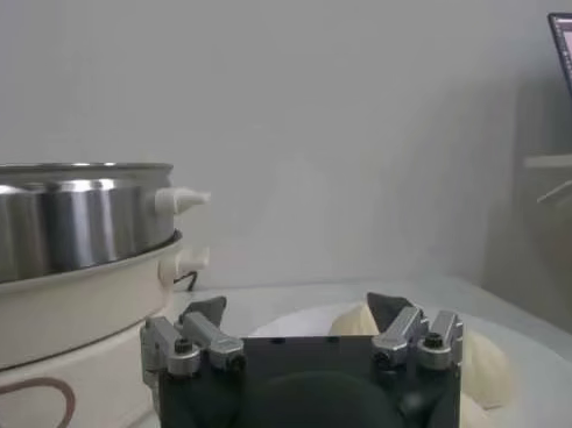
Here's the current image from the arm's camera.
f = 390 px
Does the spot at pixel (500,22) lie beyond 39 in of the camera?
no
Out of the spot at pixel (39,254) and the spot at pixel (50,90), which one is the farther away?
the spot at pixel (50,90)
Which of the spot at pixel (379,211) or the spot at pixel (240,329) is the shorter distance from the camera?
the spot at pixel (240,329)
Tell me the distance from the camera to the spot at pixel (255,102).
27.4 in
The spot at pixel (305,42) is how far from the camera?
27.4 in
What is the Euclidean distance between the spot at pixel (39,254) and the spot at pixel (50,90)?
20.8 in
